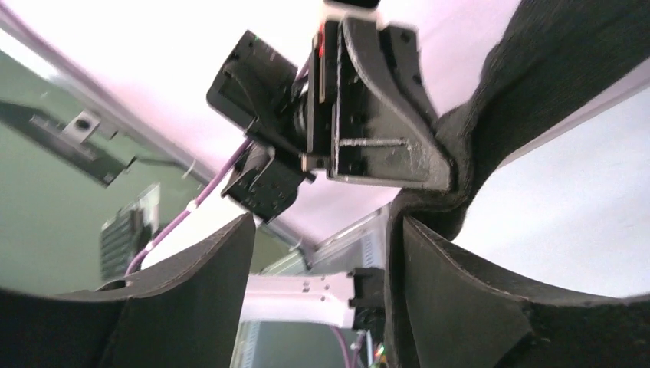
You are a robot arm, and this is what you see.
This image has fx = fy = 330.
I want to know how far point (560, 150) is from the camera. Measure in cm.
54.2 cm
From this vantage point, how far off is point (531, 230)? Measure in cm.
49.5 cm
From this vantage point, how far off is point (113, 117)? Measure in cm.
63.3 cm
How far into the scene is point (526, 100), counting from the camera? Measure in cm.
11.7 cm
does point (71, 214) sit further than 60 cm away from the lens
yes
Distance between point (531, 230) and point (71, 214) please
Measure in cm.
139.8 cm
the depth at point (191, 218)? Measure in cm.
36.7 cm
